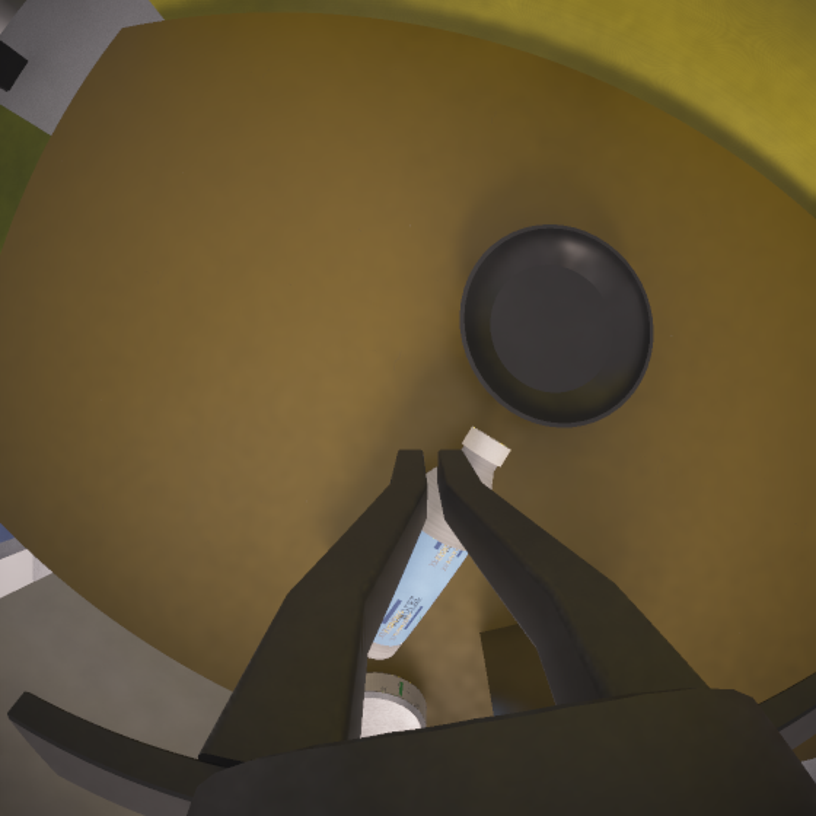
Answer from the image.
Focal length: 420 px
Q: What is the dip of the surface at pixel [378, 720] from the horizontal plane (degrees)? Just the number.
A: 0
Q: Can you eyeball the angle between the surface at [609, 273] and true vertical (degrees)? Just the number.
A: 44
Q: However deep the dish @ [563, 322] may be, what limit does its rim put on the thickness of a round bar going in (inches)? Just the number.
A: 5.4
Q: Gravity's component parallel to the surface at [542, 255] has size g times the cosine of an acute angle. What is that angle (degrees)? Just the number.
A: 51
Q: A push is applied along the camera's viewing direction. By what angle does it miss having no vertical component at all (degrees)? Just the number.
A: 86
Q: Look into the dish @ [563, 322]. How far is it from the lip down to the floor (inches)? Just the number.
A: 0.9
